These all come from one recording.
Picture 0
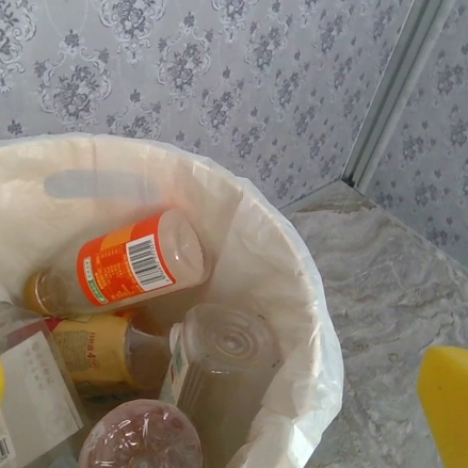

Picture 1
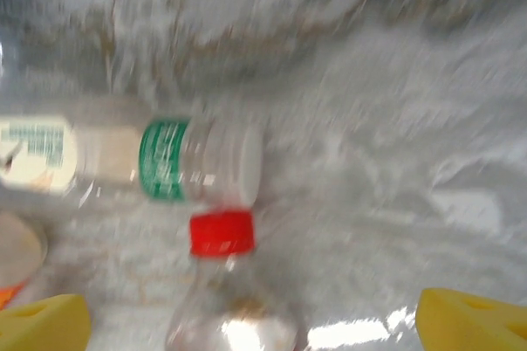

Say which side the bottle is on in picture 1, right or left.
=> Left.
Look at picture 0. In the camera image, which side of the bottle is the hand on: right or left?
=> Right.
